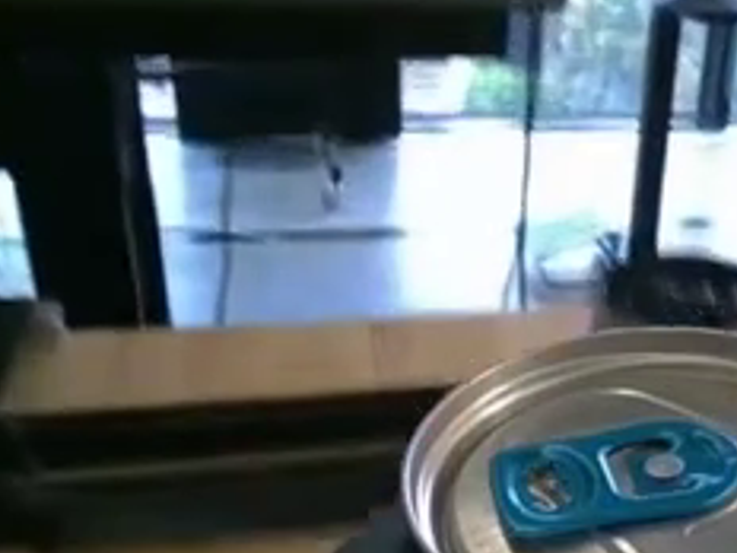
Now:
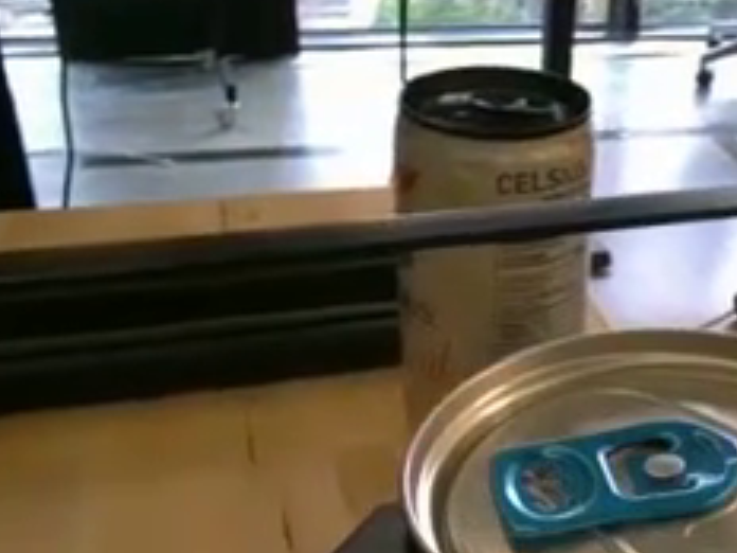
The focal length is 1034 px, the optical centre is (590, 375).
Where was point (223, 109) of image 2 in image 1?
[328, 190]
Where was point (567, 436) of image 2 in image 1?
moved
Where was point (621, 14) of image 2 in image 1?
[711, 104]
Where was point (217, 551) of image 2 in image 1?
out of view
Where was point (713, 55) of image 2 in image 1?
out of view
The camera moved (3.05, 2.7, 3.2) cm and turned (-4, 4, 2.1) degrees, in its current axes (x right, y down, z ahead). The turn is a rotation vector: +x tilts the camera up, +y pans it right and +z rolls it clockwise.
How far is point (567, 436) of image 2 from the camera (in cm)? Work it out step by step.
Match in image 1: it moved, so can't triangulate
Depth by eye ≈ 10.7 cm
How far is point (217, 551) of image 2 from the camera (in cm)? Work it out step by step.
Match in image 1: out of view, so can't triangulate
Depth by eye ≈ 34.8 cm
